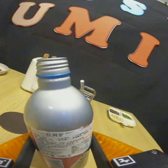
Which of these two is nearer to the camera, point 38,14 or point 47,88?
point 47,88

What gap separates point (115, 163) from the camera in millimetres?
72

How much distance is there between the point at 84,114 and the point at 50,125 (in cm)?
2.9

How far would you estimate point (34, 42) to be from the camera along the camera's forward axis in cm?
78.6

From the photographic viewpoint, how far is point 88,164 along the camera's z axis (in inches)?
8.92

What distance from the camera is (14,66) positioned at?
2.662ft

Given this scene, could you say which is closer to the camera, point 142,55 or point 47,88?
point 47,88

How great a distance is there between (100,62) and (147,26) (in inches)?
18.94

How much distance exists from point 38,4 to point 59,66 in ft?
3.088

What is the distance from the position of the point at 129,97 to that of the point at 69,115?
0.854 m

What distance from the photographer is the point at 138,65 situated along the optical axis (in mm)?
821

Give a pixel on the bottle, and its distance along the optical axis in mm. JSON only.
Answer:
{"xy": [57, 115], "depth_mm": 93}

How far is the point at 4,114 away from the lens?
26.9cm

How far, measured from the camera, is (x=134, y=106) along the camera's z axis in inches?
35.08

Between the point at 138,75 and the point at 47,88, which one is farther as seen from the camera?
the point at 138,75

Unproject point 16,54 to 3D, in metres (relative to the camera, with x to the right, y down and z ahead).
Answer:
(-0.466, -0.247, 0.796)

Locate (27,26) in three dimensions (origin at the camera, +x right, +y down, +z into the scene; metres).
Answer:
(-0.371, -0.472, 0.757)

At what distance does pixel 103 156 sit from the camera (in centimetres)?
9.1
